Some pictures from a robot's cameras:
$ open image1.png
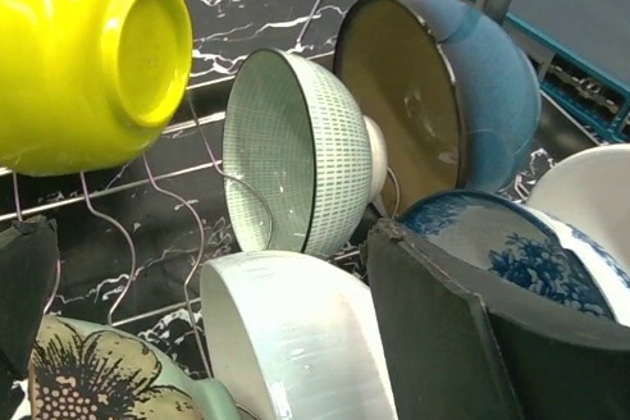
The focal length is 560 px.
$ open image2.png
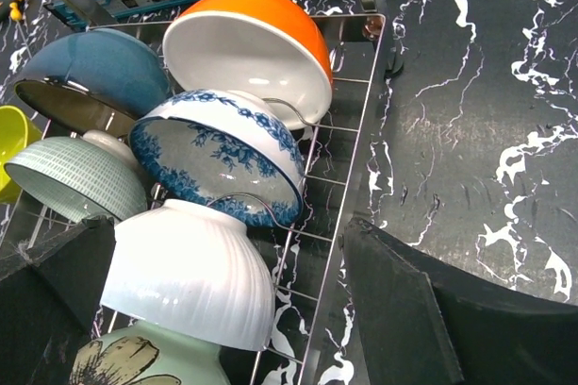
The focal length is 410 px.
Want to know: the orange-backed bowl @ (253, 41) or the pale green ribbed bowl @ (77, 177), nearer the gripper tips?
the orange-backed bowl

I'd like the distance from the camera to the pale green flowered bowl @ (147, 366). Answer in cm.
around 21.0 centimeters

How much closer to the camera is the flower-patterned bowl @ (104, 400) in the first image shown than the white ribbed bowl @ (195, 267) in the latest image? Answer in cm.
4.9 centimeters

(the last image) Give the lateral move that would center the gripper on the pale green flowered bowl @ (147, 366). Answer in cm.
left: 4.4 centimeters

